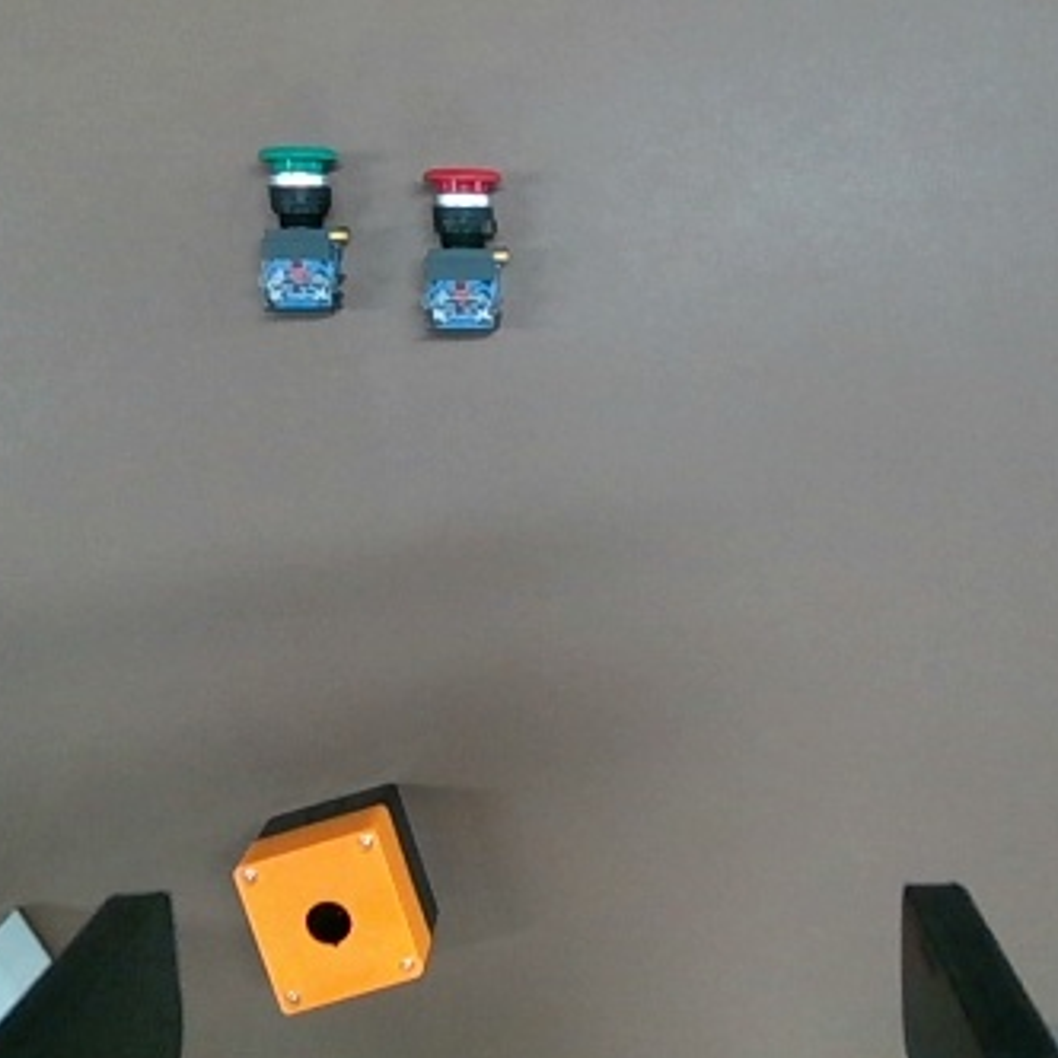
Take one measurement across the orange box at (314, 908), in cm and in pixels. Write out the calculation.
Actual span ≈ 8.4 cm
Opposite edges: (253, 929), (422, 872)
Apparent span = √((422 − 253)² + (929 − 872)²) = 178 px
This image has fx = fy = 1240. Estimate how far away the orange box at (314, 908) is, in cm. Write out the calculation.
Distance = focal length × actual span ÷ apparent span = 1240 × 8.4 ÷ 178 = 58.5 cm
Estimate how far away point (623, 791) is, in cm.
65.4
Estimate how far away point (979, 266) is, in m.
0.626
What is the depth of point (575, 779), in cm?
65.2
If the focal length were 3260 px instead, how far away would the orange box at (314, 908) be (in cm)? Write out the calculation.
Distance = focal length × actual span ÷ apparent span = 3260 × 8.4 ÷ 178 = 153.8 cm
